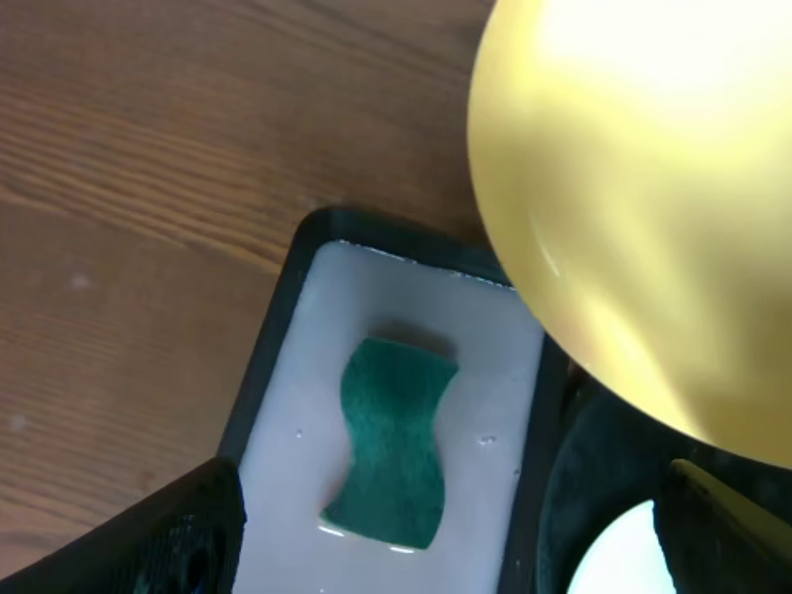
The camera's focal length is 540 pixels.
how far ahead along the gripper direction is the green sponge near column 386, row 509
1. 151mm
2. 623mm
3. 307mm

1.

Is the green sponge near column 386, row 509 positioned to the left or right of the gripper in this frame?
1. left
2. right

1.

